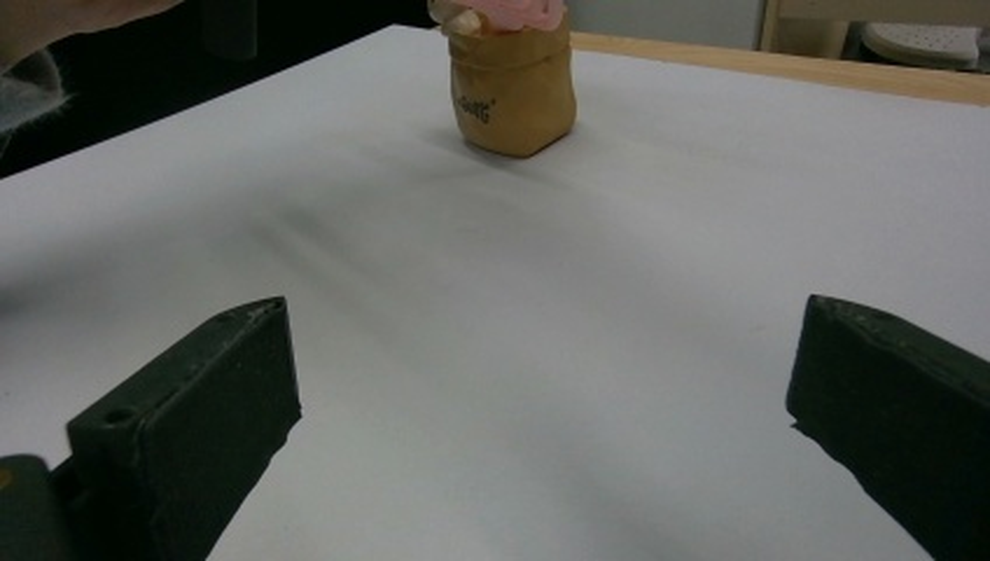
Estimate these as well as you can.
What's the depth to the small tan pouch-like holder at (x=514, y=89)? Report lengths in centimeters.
30.1 cm
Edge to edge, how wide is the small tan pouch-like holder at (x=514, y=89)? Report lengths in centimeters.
7.8 cm
